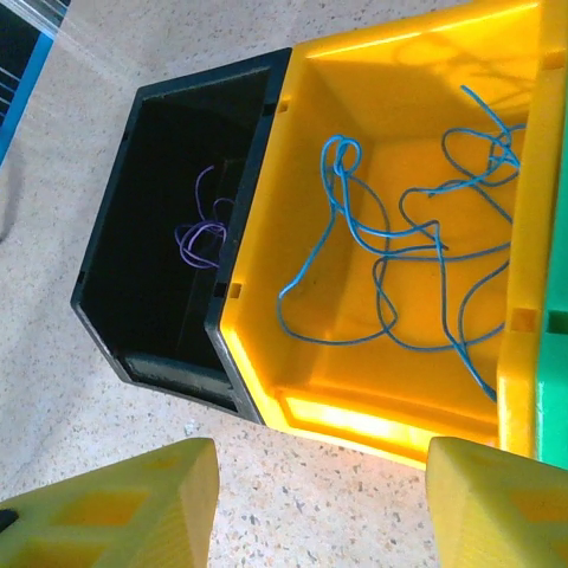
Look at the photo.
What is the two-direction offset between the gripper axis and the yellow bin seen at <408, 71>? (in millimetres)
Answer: In the gripper frame, pointing the fingers straight at the yellow bin seen at <408, 71> calls for a shift of 40 millimetres right and 68 millimetres up.
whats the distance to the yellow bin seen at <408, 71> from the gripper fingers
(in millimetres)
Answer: About 178 millimetres from the yellow bin seen at <408, 71>.
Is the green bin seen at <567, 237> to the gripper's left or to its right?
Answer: Right, no doubt.
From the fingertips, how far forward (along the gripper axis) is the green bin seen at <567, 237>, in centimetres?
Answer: 5.8 centimetres forward.
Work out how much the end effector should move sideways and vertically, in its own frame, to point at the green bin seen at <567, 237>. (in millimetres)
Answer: To line the gripper up with the green bin seen at <567, 237> in its own frame, it should move 71 millimetres right and 27 millimetres up.
